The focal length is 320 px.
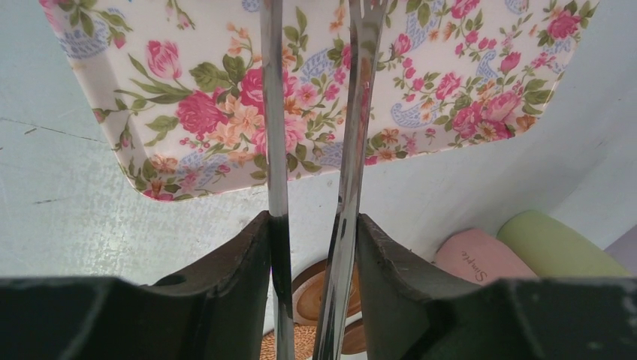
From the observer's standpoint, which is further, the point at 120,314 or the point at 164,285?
the point at 164,285

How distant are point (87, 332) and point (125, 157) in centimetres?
16.1

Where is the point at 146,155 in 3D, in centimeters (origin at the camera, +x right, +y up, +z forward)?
(-10.2, 1.5, 18.7)

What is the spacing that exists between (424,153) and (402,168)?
0.030 m

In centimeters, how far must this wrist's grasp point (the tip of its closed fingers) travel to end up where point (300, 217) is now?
11.7

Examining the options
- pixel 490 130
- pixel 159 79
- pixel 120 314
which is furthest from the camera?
pixel 490 130

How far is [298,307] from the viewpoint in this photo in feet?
1.080

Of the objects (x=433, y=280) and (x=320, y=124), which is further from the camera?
(x=320, y=124)

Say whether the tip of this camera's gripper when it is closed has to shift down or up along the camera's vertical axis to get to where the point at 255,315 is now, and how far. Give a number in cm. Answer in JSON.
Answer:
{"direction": "down", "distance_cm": 2.7}

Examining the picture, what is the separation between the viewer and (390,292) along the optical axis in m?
0.083

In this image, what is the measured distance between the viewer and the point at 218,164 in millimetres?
206

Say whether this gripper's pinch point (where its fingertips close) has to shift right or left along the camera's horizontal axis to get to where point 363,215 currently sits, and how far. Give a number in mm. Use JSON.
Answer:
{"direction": "right", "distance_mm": 21}

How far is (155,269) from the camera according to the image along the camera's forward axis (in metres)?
0.250

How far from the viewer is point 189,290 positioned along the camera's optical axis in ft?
0.211

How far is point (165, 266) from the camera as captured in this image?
251 millimetres

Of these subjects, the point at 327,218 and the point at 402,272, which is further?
the point at 327,218

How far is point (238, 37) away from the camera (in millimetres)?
164

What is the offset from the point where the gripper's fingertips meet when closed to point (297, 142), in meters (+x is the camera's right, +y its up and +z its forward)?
(-0.013, 0.043, 0.066)

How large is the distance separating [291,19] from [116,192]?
148 millimetres

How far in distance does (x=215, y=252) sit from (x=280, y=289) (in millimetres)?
51

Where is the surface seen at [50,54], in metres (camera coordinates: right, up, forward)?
(-0.124, 0.058, 0.147)

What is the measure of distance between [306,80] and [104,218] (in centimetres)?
15.8

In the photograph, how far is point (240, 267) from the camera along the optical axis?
0.087 m

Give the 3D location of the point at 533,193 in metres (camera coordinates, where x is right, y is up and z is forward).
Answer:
(0.234, -0.014, 0.353)

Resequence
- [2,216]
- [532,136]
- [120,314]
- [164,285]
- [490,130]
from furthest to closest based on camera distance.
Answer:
[532,136] > [490,130] > [2,216] > [164,285] > [120,314]

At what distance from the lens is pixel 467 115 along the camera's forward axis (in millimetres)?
246

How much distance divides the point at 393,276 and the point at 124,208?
0.194 metres
